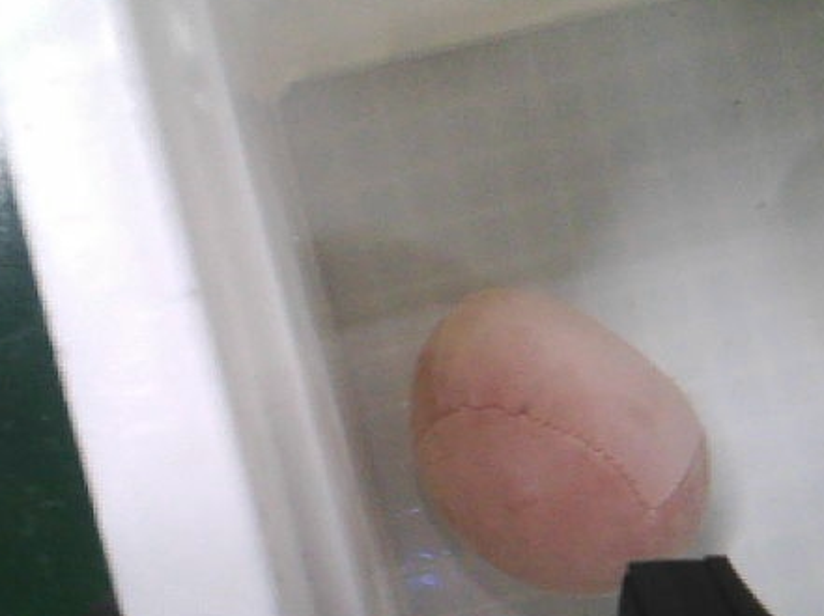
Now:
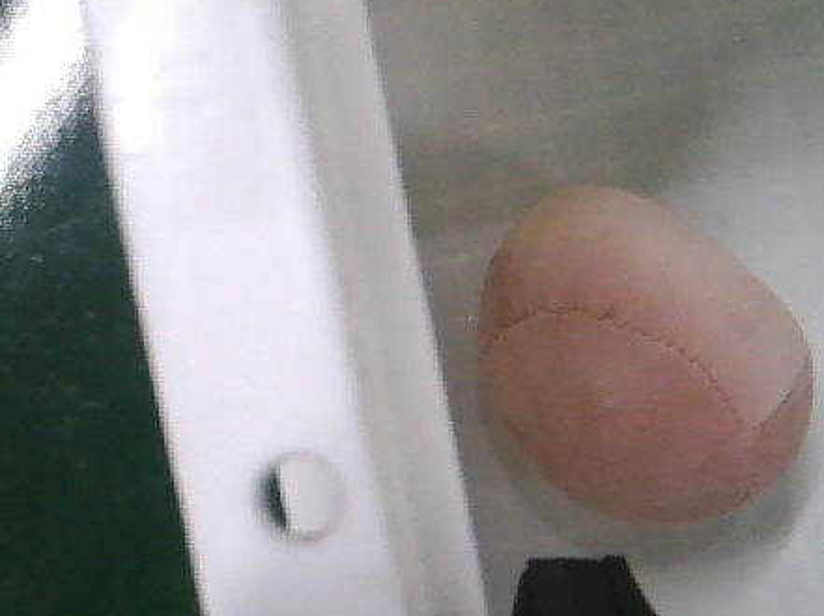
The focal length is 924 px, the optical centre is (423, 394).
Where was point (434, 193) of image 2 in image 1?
[366, 291]
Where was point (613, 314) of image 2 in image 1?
[526, 411]
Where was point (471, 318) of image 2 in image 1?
[406, 404]
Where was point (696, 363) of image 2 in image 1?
[600, 452]
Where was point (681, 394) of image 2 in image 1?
[589, 480]
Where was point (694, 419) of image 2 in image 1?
[602, 501]
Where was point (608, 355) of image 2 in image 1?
[524, 448]
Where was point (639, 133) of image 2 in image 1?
[550, 229]
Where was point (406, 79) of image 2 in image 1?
[335, 189]
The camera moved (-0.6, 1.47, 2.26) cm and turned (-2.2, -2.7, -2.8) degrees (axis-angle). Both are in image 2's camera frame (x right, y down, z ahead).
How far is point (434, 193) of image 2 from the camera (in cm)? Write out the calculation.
Match in image 1: (366, 291)
Lens distortion: small
Corrected for the turn = (366, 291) rotated by (2.2, 2.7, 2.8) degrees = (415, 254)
Parallax in y = 254 - 193 = 61 px
Pixels from centre = 254 - 394 = -140 px
Depth = (focal length × move down - pixels from centre × move ahead) / parallax = (924 × 1.47 - (-140) × 2.26) / 61 = (1358.28 - (-316.4)) / 61 = 1674.68 / 61 = 27.5 cm
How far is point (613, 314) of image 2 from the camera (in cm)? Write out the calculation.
Match in image 1: (526, 411)
Lens distortion: small
Corrected for the turn = (526, 411) rotated by (2.2, 2.7, 2.8) degrees = (570, 382)
Parallax in y = 382 - 314 = 68 px
Pixels from centre = 382 - 394 = -12 px
Depth = (focal length × move down - pixels from centre × move ahead) / parallax = (924 × 1.47 - (-12) × 2.26) / 68 = (1358.28 - (-27.12)) / 68 = 1385.4 / 68 = 20.4 cm
